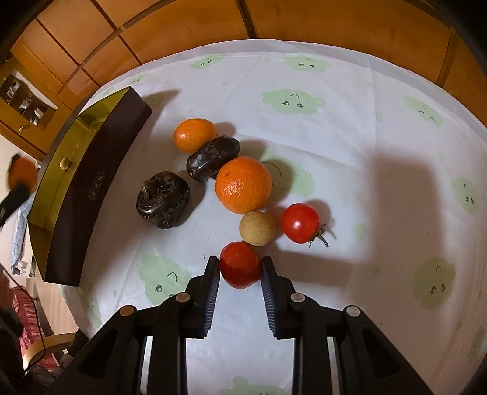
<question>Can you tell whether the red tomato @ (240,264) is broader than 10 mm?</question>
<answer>yes</answer>
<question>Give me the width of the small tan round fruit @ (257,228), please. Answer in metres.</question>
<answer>I'd say 0.024 m.</answer>
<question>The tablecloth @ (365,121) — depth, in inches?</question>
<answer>Looks like 5.5 in.</answer>
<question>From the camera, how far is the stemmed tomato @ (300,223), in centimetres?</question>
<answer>Close to 11.1 cm.</answer>
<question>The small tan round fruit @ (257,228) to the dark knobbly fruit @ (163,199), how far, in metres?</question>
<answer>That's roughly 0.076 m.</answer>
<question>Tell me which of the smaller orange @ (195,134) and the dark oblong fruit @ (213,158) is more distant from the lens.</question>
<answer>the smaller orange</answer>
